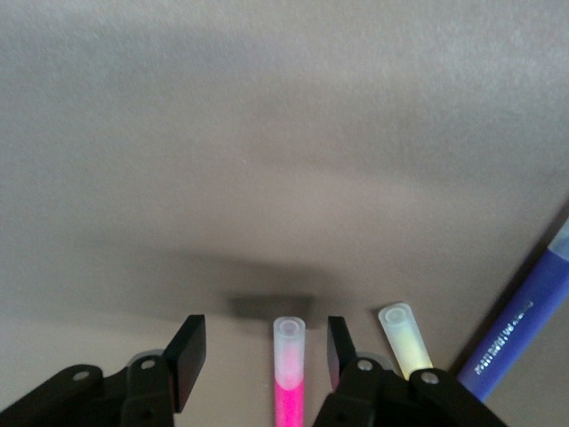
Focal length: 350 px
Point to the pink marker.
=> (287,374)
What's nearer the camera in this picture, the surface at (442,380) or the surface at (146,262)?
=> the surface at (442,380)
